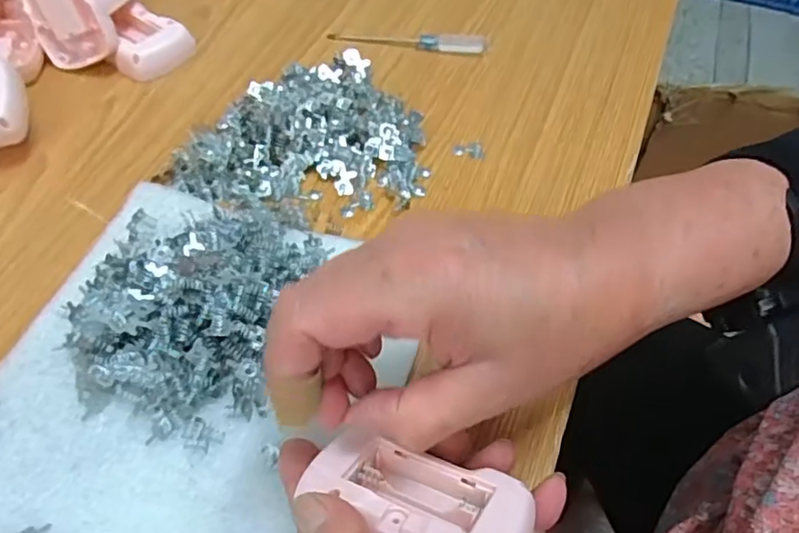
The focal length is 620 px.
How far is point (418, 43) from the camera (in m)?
0.458
